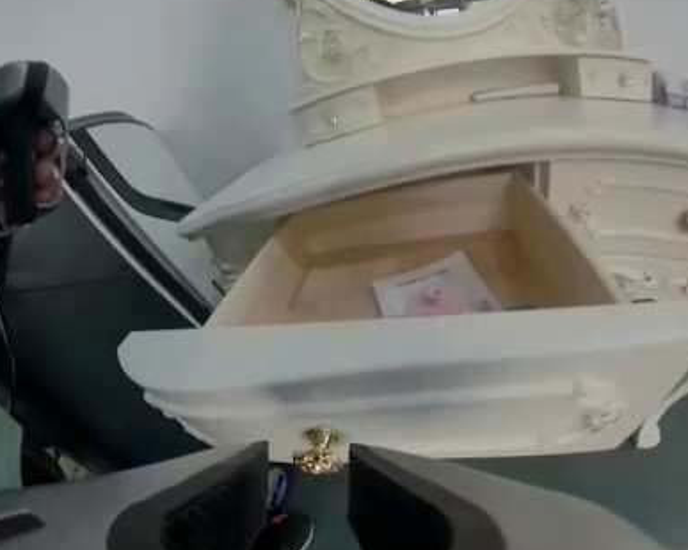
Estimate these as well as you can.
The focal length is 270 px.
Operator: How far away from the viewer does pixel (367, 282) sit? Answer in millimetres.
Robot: around 344 mm
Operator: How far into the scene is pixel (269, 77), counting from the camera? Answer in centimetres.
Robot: around 58.5 cm
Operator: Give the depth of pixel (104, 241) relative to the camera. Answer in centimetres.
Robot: around 36.5 cm
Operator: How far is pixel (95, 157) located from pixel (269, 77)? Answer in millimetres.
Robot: around 438 mm
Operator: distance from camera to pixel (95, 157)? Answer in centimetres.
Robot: around 36.1 cm
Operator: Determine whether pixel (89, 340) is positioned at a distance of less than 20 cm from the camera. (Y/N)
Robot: N
